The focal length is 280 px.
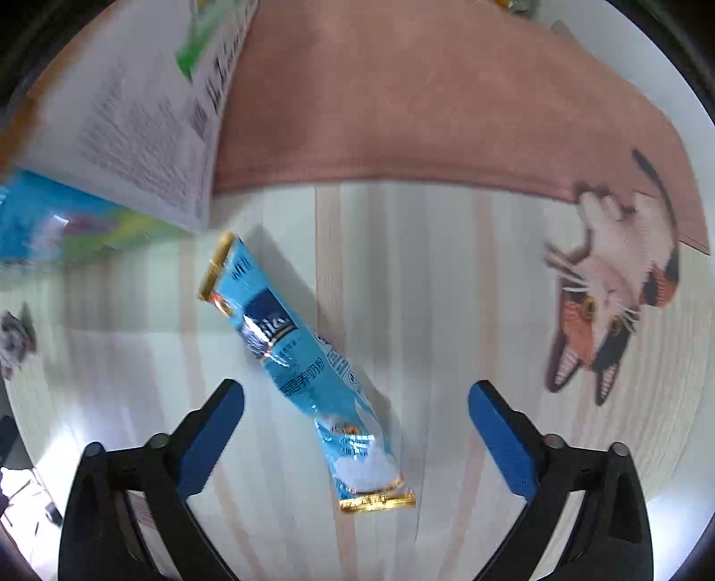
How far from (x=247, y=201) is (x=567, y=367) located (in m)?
0.211

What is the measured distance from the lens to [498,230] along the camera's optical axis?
5.06 inches

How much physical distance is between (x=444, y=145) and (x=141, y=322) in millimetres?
201

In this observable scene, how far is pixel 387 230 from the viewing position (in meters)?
0.128

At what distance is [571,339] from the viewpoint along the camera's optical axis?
0.436ft

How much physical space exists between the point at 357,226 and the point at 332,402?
0.080 meters

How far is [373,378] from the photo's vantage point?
132 mm

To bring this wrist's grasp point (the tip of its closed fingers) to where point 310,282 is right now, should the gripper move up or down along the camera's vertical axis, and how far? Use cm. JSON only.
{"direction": "up", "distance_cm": 4.6}

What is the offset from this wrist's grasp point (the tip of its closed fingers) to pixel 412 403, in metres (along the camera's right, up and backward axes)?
(0.028, -0.015, -0.004)

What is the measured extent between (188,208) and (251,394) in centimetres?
9.7

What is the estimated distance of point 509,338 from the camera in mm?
132

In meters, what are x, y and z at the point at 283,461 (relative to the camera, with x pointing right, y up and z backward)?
(-0.041, -0.090, -0.134)

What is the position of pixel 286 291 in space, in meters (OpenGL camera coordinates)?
(-0.033, 0.006, -0.129)

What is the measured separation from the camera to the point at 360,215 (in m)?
0.127

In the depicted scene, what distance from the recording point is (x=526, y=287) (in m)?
0.130

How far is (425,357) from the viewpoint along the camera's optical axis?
132 millimetres

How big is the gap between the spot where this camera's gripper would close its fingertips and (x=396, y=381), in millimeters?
20

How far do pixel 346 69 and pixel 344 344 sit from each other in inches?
6.28

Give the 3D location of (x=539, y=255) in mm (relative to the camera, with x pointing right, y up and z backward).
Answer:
(104, 27, -130)

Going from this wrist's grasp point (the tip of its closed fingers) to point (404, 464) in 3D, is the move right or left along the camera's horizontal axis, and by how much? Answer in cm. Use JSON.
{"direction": "right", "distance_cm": 2.7}

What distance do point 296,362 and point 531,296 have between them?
0.126 m

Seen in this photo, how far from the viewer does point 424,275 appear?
0.129 meters
